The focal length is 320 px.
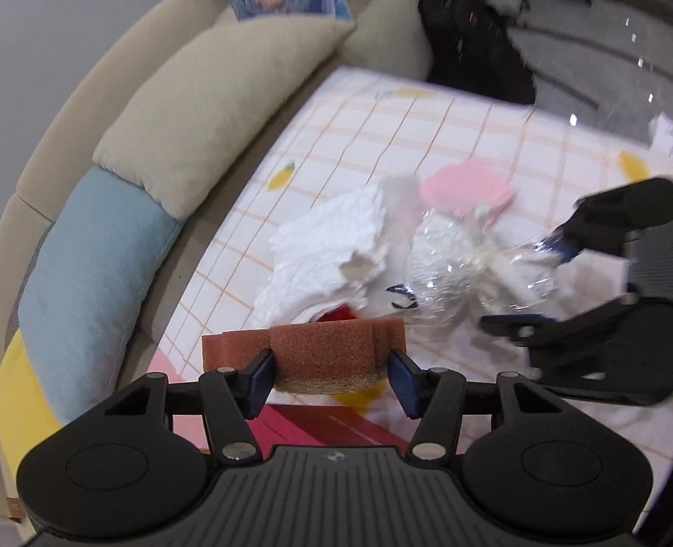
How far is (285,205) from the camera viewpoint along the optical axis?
0.381 meters

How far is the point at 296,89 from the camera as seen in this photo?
1.499ft

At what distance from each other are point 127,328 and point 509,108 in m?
0.584

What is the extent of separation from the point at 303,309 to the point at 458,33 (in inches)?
27.14

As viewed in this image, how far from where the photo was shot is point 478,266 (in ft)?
0.631

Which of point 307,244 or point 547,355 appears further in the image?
point 307,244

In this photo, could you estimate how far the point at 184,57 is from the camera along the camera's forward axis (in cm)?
50.3

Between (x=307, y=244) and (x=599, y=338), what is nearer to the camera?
(x=599, y=338)

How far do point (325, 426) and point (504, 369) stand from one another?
0.147 meters

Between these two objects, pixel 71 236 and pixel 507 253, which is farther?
pixel 71 236

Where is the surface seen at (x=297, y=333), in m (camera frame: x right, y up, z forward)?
(-0.017, -0.027, 0.142)

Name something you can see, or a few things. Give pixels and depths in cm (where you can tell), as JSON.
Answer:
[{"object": "crumpled white cloth", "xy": [329, 246]}, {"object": "checked tablecloth", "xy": [420, 133], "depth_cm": 34.0}, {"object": "brown sponge", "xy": [321, 350], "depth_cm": 13.9}, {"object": "bag", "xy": [446, 267], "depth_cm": 20.3}]

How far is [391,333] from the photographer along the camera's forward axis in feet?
0.474

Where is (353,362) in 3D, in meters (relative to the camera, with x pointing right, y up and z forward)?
(0.007, -0.038, 0.136)

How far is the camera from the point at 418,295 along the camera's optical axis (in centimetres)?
21.5

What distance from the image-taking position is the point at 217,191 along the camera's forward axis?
45.7cm

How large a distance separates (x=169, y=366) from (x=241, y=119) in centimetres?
34.9

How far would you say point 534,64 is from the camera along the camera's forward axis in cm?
77.9
